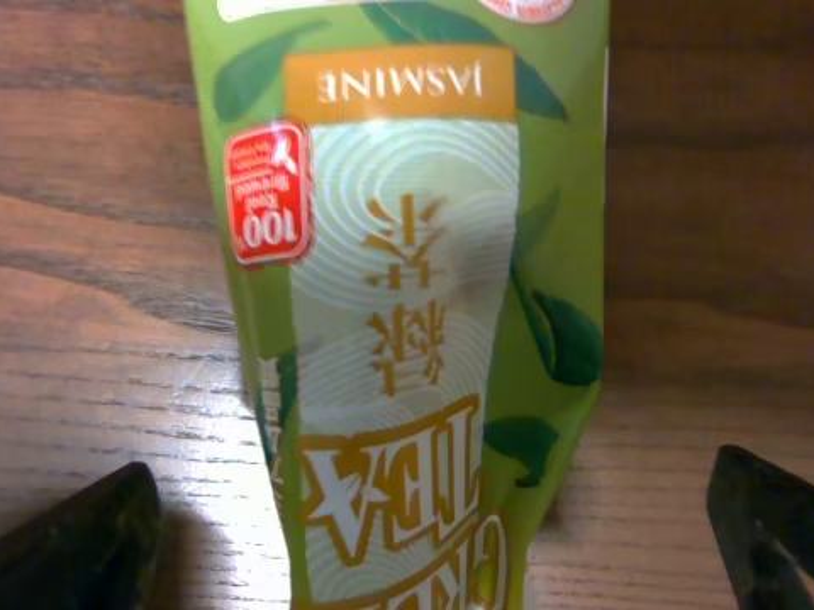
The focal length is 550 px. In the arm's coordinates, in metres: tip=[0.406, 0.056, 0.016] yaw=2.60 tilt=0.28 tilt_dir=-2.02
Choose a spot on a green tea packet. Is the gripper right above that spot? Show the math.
Green tea packet: pixel (402, 112)
Spot straight below the gripper: (421, 504)
Error right in the picture: about -0.001 m
Error up in the picture: about 0.060 m
Picture right, in the arm's axes = (cos(yaw), sin(yaw)) = (cos(2.60), sin(2.60)) = (-0.857, 0.516)
Picture up, in the arm's axes = (-sin(yaw), cos(yaw)) = (-0.516, -0.857)
Move = error right * picture right + error up * picture up = -0.001 * (-0.857, 0.516) + 0.060 * (-0.516, -0.857) = (-0.030, -0.052) m
Target = tip + move = (0.406, 0.056) + (-0.030, -0.052) = (0.376, 0.004) m
Length of the move = sqrt((-0.030)^2 + (-0.052)^2) = 0.060 m
Lined up (within 0.02 m)? 0.060 >= 0.02, so no
